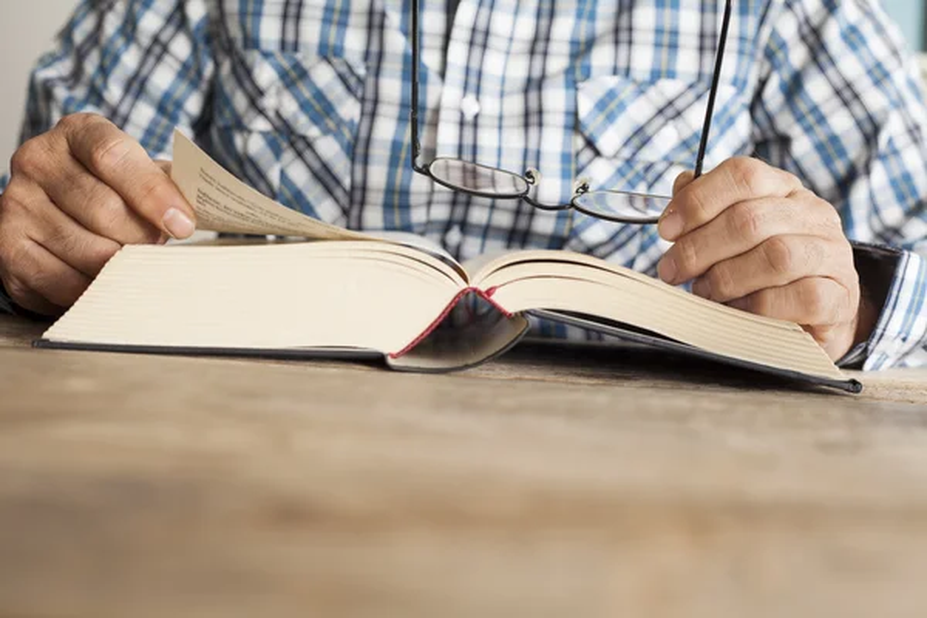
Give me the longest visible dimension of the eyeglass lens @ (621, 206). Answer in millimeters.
~47 millimetres

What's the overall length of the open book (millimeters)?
~329 millimetres

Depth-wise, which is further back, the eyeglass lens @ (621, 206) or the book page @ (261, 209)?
the eyeglass lens

